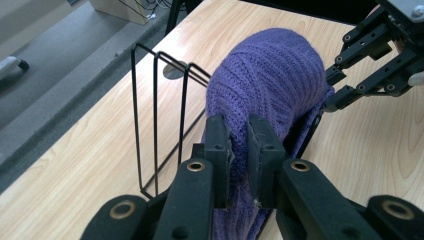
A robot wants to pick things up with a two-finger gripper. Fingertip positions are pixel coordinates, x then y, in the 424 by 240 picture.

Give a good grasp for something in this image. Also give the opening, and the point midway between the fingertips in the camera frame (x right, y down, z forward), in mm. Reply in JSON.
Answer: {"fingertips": [[176, 94], [202, 108]], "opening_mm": 28, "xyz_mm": [-19, -16, 183]}

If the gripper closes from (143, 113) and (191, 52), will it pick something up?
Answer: Yes

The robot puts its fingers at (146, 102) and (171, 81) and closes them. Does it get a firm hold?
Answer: No

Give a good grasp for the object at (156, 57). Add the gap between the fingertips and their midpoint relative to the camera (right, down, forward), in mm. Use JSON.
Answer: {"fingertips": [[146, 86], [172, 96]], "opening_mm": 30, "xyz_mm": [-48, -26, 199]}

